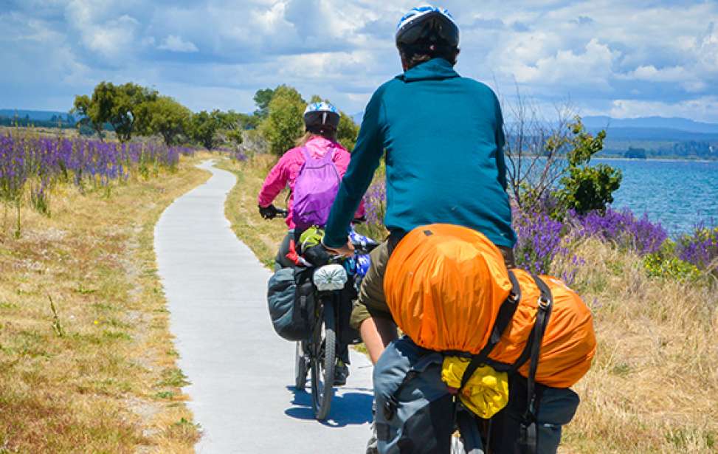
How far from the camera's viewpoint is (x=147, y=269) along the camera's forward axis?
11906mm

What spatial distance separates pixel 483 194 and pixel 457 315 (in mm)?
657

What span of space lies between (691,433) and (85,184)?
18.8 metres

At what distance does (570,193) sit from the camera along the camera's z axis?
47.2ft

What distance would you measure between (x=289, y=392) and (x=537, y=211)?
8.03 m

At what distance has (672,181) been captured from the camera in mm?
49094

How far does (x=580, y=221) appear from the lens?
44.7ft

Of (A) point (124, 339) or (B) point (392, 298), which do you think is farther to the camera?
(A) point (124, 339)

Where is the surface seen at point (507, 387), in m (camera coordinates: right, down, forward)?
(0.49, 0.53, 2.69)

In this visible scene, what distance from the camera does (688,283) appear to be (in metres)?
9.84

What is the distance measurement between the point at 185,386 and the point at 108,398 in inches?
26.3

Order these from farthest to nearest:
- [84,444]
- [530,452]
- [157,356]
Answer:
[157,356] > [84,444] > [530,452]

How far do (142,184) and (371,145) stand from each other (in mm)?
25584

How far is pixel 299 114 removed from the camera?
34.0m

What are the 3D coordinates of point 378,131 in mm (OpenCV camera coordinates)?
(79, -381, 3223)

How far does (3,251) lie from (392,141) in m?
9.83

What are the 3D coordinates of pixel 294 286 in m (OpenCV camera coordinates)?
(-0.46, 0.42, 5.69)

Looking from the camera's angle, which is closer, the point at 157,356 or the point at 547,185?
the point at 157,356

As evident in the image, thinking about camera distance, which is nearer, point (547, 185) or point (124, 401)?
point (124, 401)

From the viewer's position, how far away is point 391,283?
9.08 feet

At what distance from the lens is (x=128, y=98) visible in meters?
63.0

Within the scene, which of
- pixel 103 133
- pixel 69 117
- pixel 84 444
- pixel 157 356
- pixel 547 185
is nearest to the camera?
pixel 84 444

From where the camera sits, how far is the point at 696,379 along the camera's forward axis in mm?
6535
